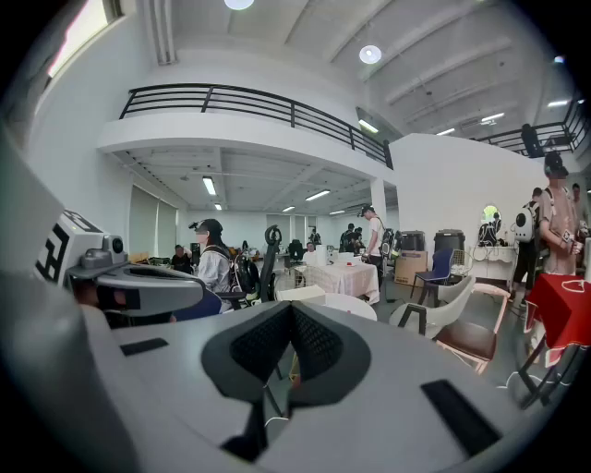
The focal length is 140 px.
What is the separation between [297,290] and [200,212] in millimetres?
6192

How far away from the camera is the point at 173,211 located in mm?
4582

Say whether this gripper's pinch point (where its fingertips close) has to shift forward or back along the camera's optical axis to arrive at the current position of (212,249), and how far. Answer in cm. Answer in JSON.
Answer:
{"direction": "forward", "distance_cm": 87.8}

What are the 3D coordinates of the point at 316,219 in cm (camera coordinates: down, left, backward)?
(-62.9, -96.8, -597.3)

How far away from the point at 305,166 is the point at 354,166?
1.071 metres

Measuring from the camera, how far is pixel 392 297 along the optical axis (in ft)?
6.074

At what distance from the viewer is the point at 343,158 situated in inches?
94.75

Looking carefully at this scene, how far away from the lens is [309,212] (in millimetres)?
6195

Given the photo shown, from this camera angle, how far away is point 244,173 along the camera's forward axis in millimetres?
3160

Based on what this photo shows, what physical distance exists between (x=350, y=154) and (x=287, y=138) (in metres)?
1.373

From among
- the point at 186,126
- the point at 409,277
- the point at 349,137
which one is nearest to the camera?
the point at 186,126

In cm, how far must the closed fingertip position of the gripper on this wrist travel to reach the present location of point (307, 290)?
72.9

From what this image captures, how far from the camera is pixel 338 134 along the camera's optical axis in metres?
2.662

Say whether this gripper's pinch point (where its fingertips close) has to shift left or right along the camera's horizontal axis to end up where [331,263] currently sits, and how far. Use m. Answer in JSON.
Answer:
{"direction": "right", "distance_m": 0.510}

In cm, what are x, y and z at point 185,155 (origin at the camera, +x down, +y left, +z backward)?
(-150.1, 208.6, -205.8)

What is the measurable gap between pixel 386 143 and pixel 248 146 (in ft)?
13.708

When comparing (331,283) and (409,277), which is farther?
(409,277)

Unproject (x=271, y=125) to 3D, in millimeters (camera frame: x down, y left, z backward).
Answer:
(-1667, 351, -1803)

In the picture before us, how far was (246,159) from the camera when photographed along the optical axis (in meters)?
2.525

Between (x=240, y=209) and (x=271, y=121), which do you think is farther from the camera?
(x=240, y=209)

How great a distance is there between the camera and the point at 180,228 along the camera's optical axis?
16.154 ft

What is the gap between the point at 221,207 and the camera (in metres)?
5.254

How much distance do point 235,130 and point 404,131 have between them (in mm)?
6498

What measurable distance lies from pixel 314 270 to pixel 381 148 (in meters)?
4.351

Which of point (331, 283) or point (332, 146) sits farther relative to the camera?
point (332, 146)

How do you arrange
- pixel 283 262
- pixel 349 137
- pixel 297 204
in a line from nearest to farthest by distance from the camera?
pixel 349 137
pixel 283 262
pixel 297 204

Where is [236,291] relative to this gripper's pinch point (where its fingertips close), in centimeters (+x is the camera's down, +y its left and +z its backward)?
(40.5, 44.6, -90.8)
